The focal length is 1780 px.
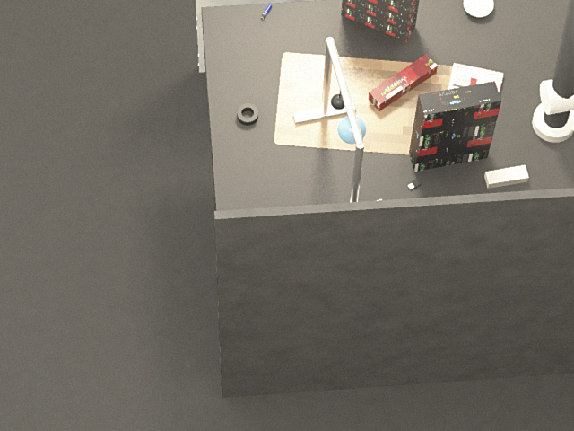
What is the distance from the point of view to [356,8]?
464.1 centimetres

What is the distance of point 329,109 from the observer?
14.954 feet

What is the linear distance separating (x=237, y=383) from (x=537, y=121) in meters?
1.069

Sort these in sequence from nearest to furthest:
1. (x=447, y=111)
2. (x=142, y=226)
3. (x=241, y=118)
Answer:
(x=447, y=111) < (x=241, y=118) < (x=142, y=226)

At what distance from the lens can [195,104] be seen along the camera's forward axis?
5292mm

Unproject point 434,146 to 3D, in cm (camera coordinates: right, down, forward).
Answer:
(36.4, -16.9, 439.5)

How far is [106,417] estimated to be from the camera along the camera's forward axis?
484.8 centimetres

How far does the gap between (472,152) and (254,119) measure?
55.8 cm

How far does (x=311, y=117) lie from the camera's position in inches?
178.99

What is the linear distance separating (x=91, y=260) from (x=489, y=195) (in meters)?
1.511

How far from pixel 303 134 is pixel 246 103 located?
16.7 centimetres

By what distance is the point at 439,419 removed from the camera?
486.3cm

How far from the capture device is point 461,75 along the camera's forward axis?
4609mm

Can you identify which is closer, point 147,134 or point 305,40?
point 305,40

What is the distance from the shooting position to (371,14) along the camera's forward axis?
15.201ft

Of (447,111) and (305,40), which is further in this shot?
(305,40)

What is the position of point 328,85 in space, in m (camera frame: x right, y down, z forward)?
(0.104, -0.322, 4.423)
